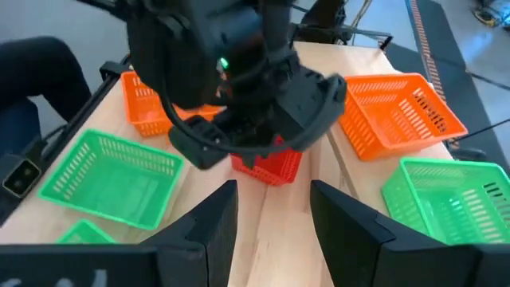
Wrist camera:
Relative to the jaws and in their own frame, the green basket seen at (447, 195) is 25 cm to the right, 13 cm down and 21 cm forward.
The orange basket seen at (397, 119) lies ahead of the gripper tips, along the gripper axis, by 30 cm.
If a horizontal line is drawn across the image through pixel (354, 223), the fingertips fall above it.
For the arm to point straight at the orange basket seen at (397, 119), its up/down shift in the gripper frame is 5 cm down.
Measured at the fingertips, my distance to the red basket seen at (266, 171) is 32 cm.
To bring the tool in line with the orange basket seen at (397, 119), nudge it right.
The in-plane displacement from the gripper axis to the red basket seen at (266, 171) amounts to 1 cm to the right and 13 cm down.
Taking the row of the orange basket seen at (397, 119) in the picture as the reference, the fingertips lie below it.
